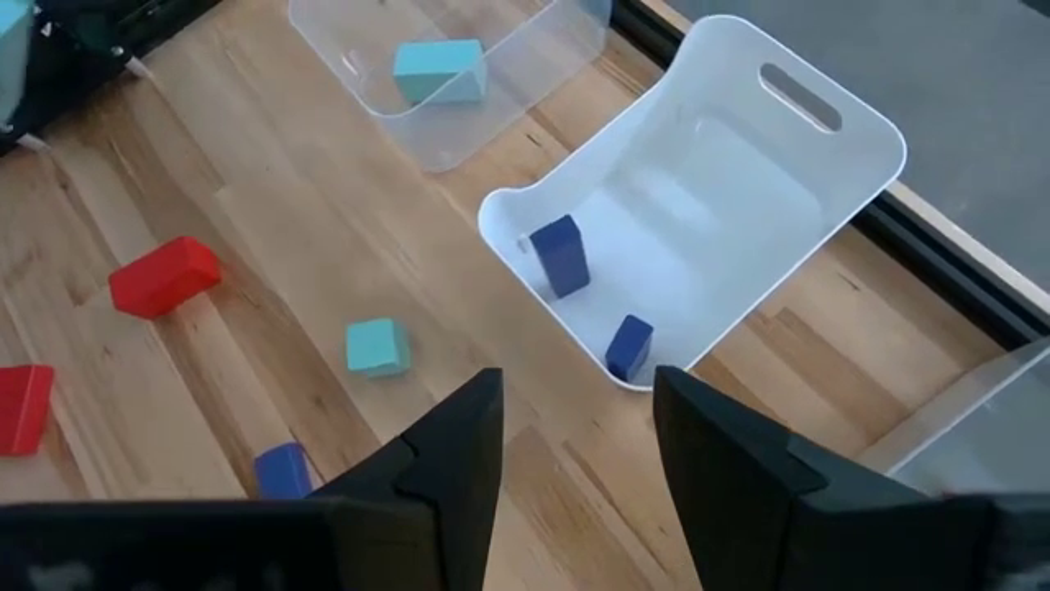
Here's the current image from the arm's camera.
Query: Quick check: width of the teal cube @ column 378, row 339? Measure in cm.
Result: 3.8
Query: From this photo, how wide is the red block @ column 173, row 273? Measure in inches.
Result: 1.5
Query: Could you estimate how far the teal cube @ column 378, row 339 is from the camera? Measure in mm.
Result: 327
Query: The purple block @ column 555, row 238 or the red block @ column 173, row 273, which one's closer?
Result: purple block
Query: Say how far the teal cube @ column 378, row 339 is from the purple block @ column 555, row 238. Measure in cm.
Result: 13.1
